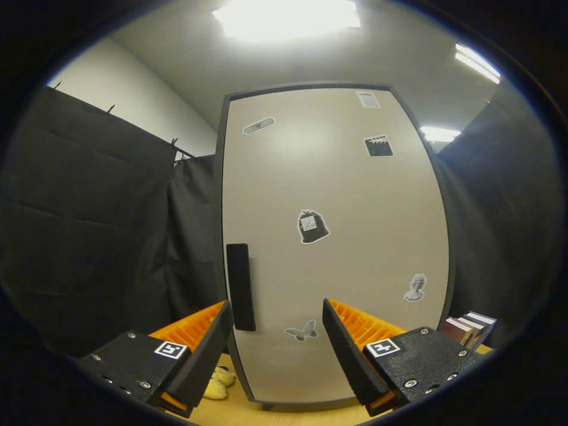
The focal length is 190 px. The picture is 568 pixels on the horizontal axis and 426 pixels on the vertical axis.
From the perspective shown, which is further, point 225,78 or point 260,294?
point 225,78

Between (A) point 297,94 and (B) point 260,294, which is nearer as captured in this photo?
(B) point 260,294

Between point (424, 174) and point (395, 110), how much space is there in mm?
164

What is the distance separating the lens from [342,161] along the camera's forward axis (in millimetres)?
279

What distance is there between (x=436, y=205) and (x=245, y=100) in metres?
0.435

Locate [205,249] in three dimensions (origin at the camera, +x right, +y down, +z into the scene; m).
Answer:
(-0.365, 0.195, 0.816)

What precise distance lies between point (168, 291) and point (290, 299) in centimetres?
85.5

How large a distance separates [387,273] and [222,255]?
254 mm

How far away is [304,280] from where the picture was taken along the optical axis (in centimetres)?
25.7

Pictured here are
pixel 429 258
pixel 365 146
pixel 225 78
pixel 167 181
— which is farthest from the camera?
pixel 225 78

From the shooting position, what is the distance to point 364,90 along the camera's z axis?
303 mm

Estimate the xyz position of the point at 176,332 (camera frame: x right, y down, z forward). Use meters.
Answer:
(-0.064, 0.080, 0.077)

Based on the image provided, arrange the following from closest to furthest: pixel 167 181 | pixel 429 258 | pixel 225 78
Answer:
pixel 429 258, pixel 167 181, pixel 225 78

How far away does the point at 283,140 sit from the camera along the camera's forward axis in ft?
0.993

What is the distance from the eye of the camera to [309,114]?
0.306m

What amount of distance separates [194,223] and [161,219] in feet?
0.643

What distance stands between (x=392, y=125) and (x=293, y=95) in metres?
0.208

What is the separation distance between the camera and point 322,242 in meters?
0.262

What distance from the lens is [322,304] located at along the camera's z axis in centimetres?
24.4

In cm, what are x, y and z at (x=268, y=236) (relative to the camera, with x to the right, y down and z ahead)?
(-2.2, 4.0, 27.7)

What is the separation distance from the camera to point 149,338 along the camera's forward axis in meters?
0.059

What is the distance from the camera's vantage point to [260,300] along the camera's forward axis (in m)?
0.261

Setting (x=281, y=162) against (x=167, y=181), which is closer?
(x=281, y=162)
